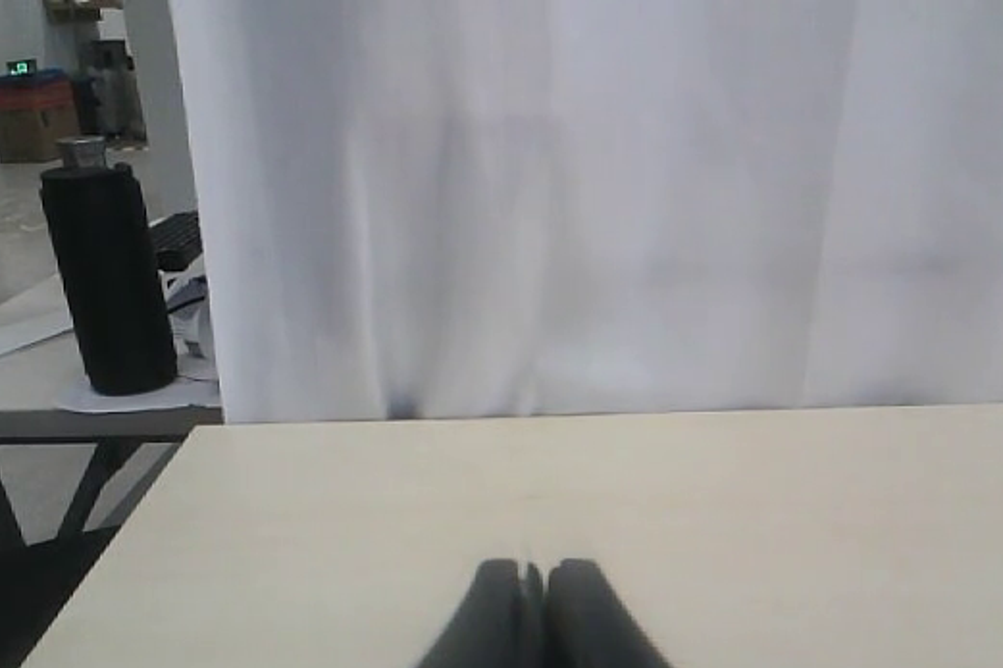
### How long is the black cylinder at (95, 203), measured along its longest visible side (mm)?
170 mm

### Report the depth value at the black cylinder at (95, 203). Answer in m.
0.690 m

